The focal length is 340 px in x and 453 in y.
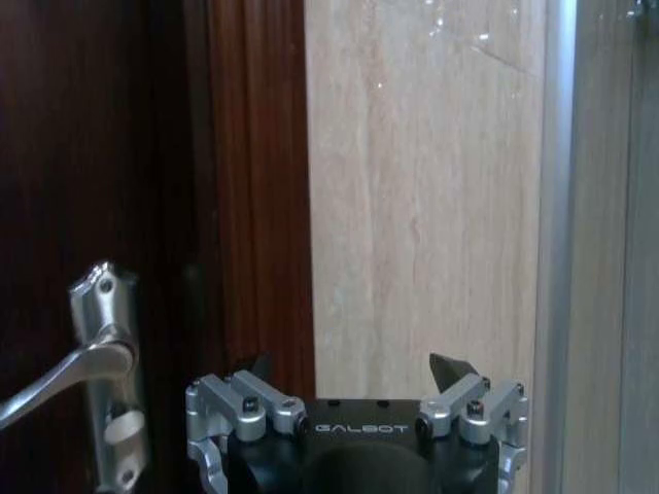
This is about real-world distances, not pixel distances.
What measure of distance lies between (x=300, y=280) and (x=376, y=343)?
115 mm

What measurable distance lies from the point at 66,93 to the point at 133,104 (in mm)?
41

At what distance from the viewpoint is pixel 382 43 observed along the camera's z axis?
12.09 inches

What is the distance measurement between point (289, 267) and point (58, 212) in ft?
0.569

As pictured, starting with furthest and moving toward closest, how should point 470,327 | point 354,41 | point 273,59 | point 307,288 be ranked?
point 470,327 > point 354,41 > point 307,288 > point 273,59

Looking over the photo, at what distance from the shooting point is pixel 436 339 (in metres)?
0.382

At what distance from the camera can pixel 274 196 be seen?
0.231 meters

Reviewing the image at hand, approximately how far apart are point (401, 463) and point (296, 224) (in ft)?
0.512

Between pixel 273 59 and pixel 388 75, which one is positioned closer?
pixel 273 59

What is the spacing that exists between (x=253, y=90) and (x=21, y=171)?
6.64 inches

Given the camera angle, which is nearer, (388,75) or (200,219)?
(200,219)

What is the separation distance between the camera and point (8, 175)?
0.227 metres

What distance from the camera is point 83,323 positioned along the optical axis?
0.251m

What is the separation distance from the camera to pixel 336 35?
0.276 m

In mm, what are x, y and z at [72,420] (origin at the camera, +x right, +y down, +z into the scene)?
(-200, 97, 253)

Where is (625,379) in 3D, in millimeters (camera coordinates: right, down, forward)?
(440, 146, 501)

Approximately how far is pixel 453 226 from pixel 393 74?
153 millimetres

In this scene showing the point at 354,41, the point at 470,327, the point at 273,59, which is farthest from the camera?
the point at 470,327

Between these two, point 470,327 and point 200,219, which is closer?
point 200,219

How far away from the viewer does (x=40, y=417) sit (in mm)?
241

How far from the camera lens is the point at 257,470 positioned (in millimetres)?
109

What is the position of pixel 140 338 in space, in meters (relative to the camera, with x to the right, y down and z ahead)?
(-0.160, 0.054, 0.274)

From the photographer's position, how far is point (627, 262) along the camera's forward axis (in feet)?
1.619
